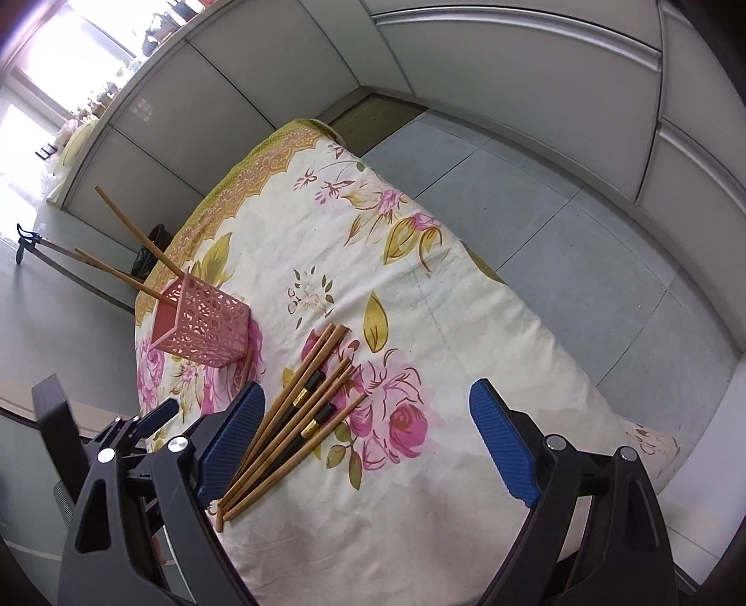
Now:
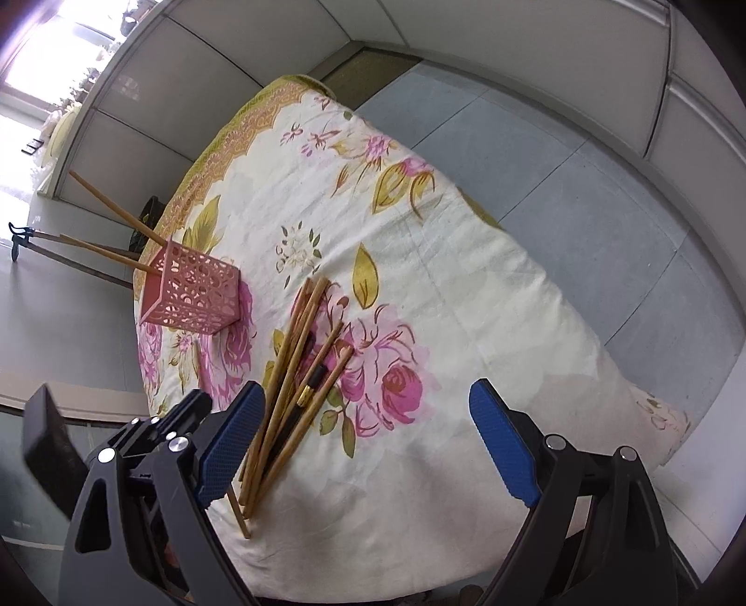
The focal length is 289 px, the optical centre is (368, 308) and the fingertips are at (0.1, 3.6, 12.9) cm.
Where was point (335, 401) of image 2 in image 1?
[343, 436]
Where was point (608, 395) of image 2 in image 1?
[598, 426]
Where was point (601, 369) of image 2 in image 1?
[590, 404]
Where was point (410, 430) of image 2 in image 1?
[415, 463]
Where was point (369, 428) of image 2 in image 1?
[375, 462]
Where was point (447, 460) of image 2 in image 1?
[450, 490]
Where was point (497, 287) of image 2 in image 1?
[497, 334]
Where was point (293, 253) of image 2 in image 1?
[305, 296]
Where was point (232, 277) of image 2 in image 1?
[243, 314]
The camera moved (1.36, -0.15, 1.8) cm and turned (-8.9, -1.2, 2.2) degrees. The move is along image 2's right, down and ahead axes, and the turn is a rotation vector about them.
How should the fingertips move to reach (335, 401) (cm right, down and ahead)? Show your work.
Same point in image 1: (343, 436)
Lens distortion: small
With the camera's turn undone = (343, 436) rotated by (8.9, 1.2, -2.2) degrees = (354, 386)
Shift in x = 354 - 335 = 19 px
Pixels from centre = 354 - 368 = -14 px
Depth = (focal length * move right - pixels from centre * move ahead) / shift = (289 * 1.36 - (-14) * 1.8) / 19 = (393.04 - (-25.2)) / 19 = 418.24 / 19 = 22.0 cm
Right of the camera ≈ -2.6 cm
Down from the camera ≈ 7.4 cm
From the fingertips = (right, down, depth) - fingertips = (-2.6, 7.4, 22.0) - (0.1, 3.6, 12.9) = (-2.7, 3.8, 9.1) cm
Is that point where the fingertips would close? no
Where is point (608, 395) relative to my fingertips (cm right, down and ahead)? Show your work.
Same point in image 1: (598, 426)
Lens distortion: too large to triangulate
Depth ≈ 12.0 cm
Right of the camera ≈ 14.3 cm
Down from the camera ≈ 5.1 cm
From the fingertips = (right, down, depth) - fingertips = (14.3, 5.1, 12.0) - (0.1, 3.6, 12.9) = (14.2, 1.5, -0.9) cm
Is that point where the fingertips would close? no
